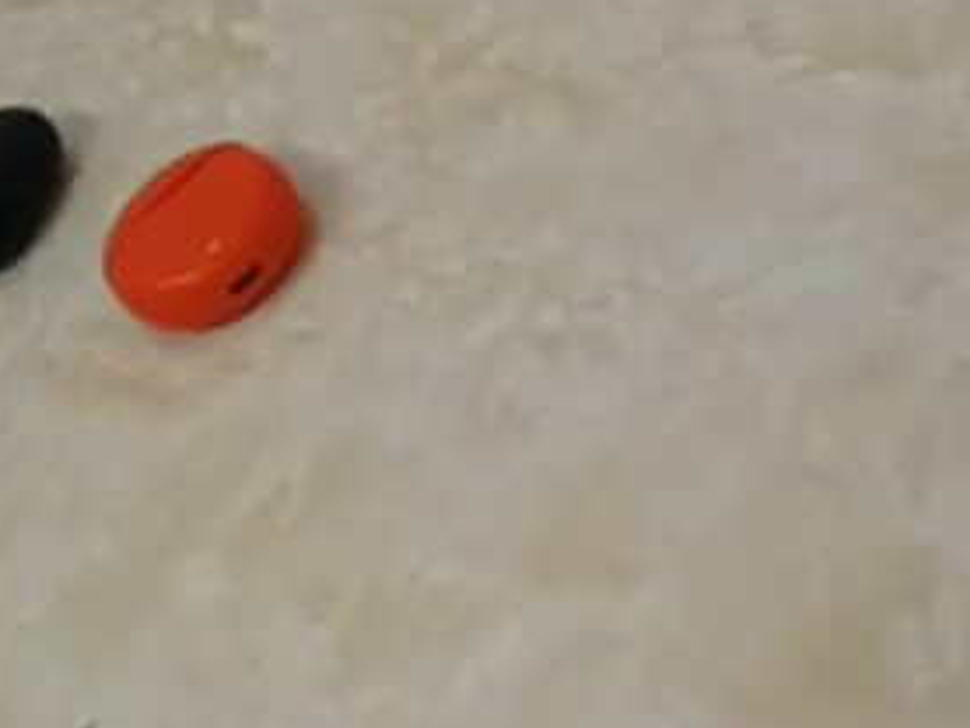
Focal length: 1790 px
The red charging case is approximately 5 cm in width.
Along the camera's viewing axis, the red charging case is 40 cm out.
